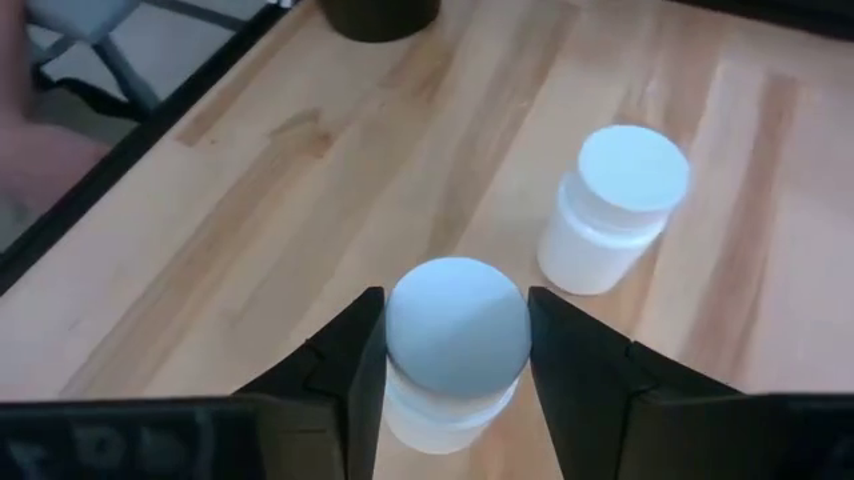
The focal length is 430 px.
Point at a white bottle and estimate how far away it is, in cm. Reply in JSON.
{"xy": [623, 191], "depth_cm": 13.8}
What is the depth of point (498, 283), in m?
0.105
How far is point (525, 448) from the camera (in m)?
0.165
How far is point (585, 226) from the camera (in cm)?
15.3
